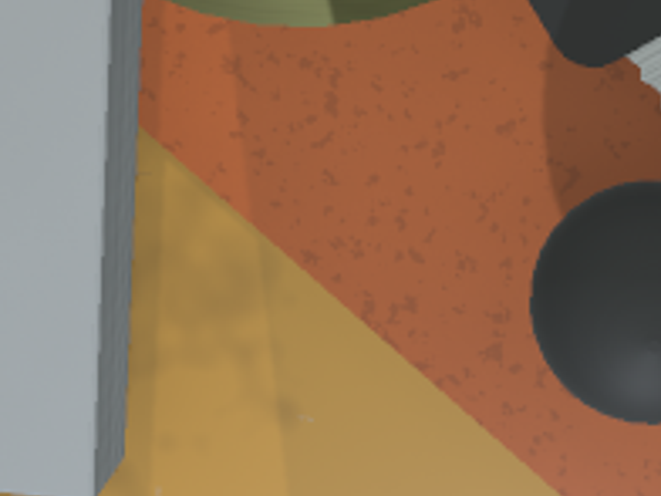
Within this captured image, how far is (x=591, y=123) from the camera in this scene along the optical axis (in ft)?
0.893

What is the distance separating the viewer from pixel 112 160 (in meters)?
0.273

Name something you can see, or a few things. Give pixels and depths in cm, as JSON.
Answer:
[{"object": "key", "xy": [618, 1], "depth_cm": 26.1}, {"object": "ball", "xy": [652, 301], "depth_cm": 24.0}]

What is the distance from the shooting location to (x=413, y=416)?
298mm

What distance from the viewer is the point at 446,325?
28.8 centimetres

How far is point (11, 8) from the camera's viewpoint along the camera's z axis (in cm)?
26.2
